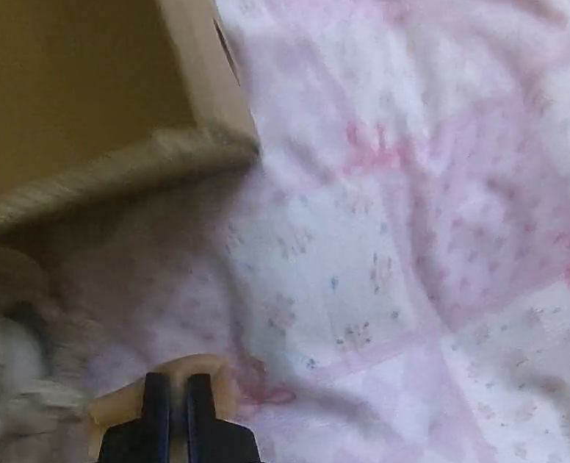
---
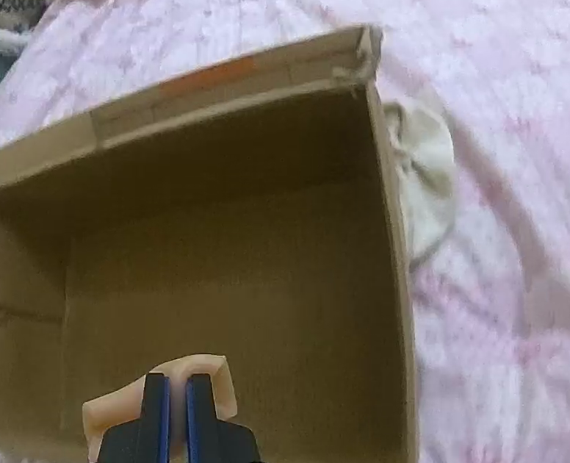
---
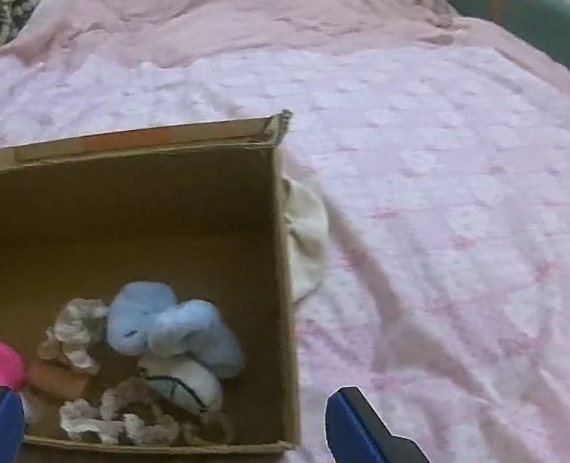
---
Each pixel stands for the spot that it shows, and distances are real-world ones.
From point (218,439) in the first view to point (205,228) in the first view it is 7.2 centimeters.
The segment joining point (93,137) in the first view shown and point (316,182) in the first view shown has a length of 8.4 centimeters.
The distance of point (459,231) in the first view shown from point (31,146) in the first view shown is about 16.0 centimeters.
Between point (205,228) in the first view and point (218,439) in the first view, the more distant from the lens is point (205,228) in the first view.
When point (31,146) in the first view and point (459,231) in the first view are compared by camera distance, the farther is point (31,146) in the first view.
